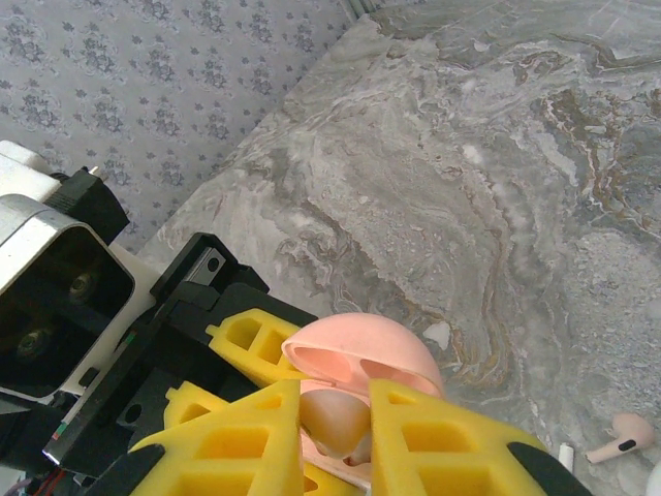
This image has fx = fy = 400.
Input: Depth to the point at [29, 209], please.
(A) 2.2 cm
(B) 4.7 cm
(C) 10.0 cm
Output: (C) 10.0 cm
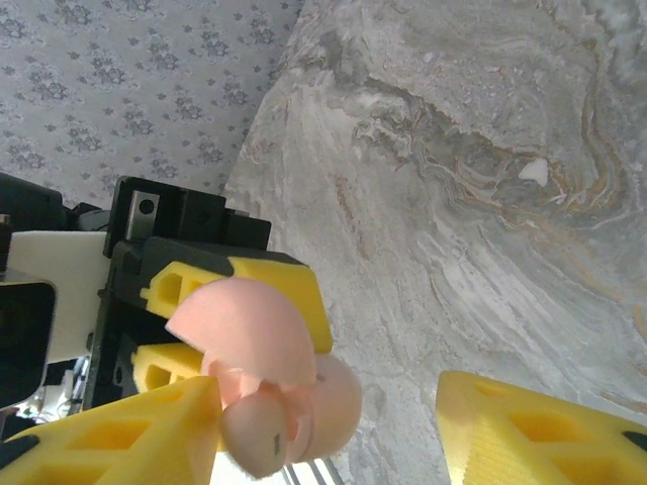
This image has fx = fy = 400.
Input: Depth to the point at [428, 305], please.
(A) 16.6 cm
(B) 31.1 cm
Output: (B) 31.1 cm
